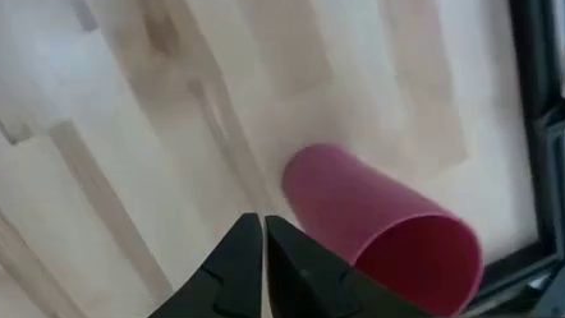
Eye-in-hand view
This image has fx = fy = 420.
The distance between the lens and point (175, 254) is 31.7 centimeters.
The range from the camera to point (37, 36) is 24.1 centimeters.
Measured from the camera, point (1, 38) is 23.5 centimeters away.
Point (281, 91) lies at a distance from point (1, 38) of about 18.4 centimeters.
The vector from point (160, 49) to point (262, 13) has a length of 7.2 centimeters.
As the crow flies, point (37, 36) to point (377, 64) is 23.1 centimeters.
The camera sees point (160, 49) at a depth of 26.5 centimeters.
